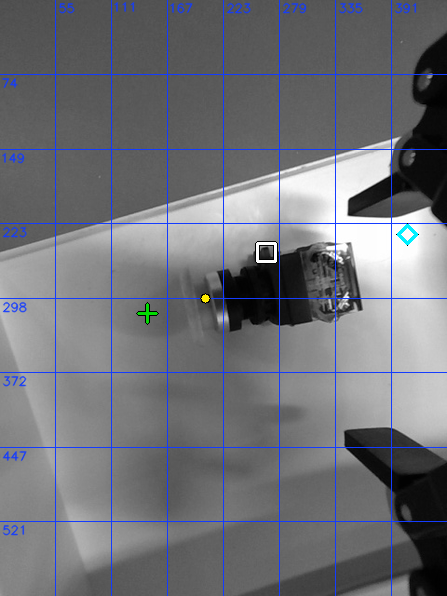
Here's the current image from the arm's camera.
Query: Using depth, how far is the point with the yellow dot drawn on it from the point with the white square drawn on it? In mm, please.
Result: 36
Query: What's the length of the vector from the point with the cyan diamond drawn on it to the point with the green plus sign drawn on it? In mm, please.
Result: 145
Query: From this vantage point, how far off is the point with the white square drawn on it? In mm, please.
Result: 170
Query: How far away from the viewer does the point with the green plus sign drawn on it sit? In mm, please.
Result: 189
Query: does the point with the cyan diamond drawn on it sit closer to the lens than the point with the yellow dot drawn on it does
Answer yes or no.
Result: No
